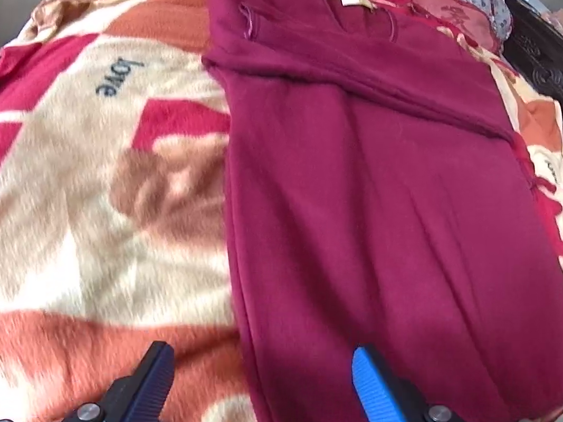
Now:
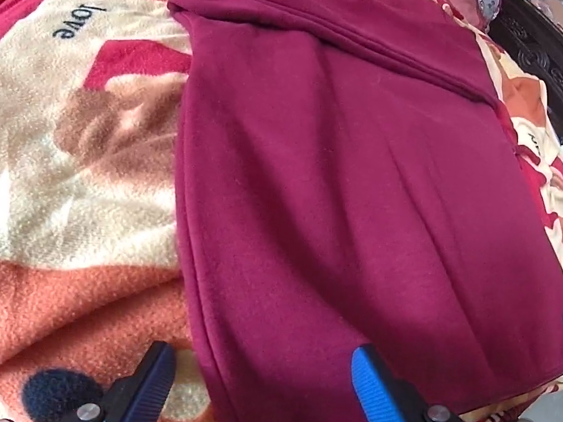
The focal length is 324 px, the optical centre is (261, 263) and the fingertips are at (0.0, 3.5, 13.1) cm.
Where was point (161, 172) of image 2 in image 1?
[213, 237]
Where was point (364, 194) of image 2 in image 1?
[390, 250]
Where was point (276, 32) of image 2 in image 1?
[305, 87]
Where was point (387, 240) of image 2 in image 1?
[409, 291]
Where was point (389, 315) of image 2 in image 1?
[411, 359]
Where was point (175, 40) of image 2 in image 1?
[213, 99]
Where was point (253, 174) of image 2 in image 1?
[294, 241]
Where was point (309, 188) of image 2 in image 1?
[342, 249]
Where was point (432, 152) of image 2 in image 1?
[451, 200]
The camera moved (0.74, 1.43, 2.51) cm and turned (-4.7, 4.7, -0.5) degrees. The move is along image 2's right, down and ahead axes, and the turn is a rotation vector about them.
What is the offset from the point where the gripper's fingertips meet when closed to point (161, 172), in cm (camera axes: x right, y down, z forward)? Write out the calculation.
Match in image 1: (213, 237)
Lens distortion: too large to triangulate
Depth ≈ 14.2 cm
Right of the camera ≈ -4.7 cm
Down from the camera ≈ -4.3 cm
From the fingertips = (right, down, depth) - fingertips = (-4.7, -4.3, 14.2) - (0.0, 3.5, 13.1) = (-4.7, -7.8, 1.1) cm
Is that point where the fingertips would close? no
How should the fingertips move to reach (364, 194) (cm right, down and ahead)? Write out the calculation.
Match in image 1: (390, 250)
Lens distortion: too large to triangulate
Depth ≈ 17.3 cm
Right of the camera ≈ 5.8 cm
Down from the camera ≈ -3.9 cm
From the fingertips = (right, down, depth) - fingertips = (5.8, -3.9, 17.3) - (0.0, 3.5, 13.1) = (5.8, -7.4, 4.2) cm
Is that point where the fingertips would close? no
